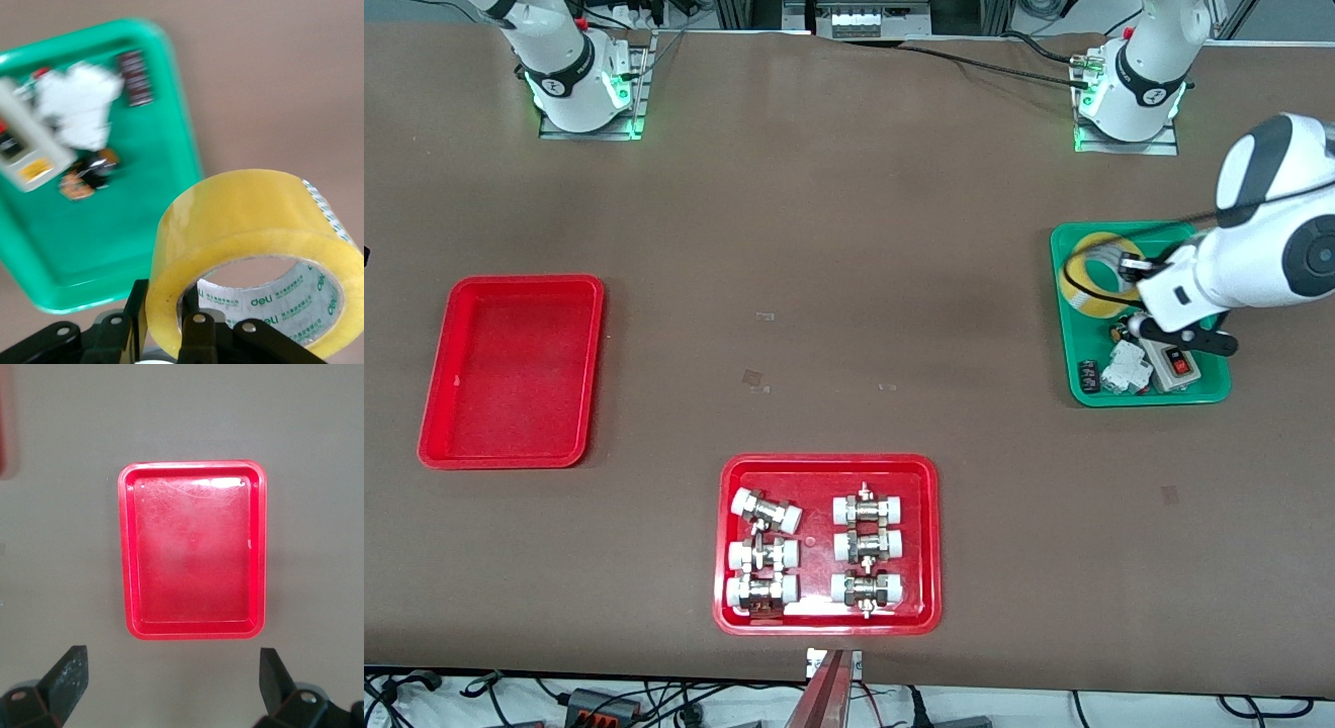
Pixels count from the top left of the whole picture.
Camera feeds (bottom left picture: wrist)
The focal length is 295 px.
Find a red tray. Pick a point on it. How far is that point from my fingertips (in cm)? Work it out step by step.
Where the fingertips would meet: pixel (176, 654), depth ~ 16.4 cm
Red tray: pixel (192, 550), depth ~ 57.1 cm
Forward = object depth - fingertip depth = 57.1 - 16.4 = 40.7 cm
Right of the fingertips ~ 0.5 cm
Down from the fingertips ~ -5.3 cm
Total distance = sqrt(forward**2 + right**2 + down**2) = sqrt(40.7**2 + 0.5**2 + (-5.3)**2) = 41.0 cm
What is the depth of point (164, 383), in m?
0.530
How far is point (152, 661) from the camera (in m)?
0.607
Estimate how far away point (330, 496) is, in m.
0.553
